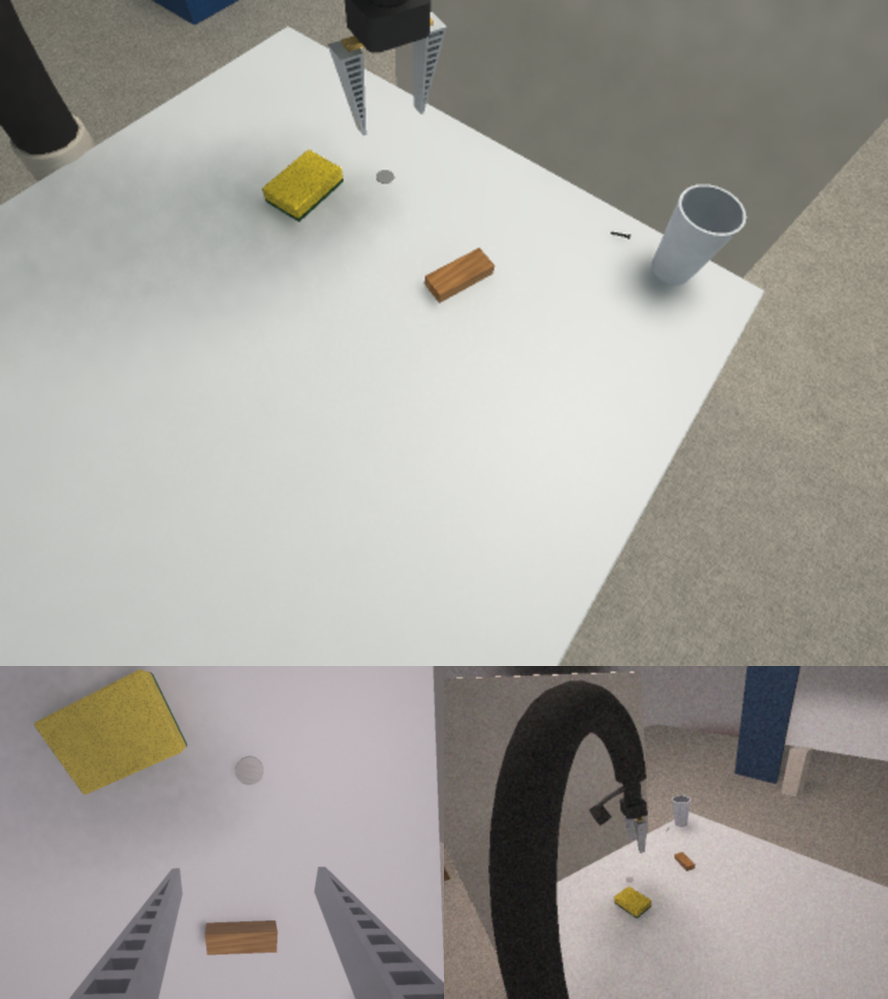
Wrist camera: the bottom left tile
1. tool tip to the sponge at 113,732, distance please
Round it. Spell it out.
fifteen centimetres
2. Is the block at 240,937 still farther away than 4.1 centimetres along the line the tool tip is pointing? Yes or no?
yes
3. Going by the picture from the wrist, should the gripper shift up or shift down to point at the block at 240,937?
down
